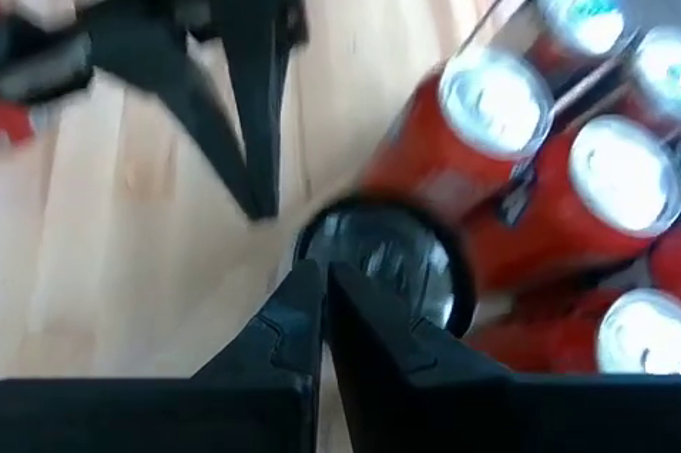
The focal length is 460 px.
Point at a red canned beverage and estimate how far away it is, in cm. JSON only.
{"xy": [569, 30], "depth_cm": 22.1}
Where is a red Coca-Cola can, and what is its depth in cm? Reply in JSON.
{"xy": [667, 89], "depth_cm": 21.7}
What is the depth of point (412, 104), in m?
0.222
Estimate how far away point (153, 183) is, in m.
0.341
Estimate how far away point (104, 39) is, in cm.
14.9
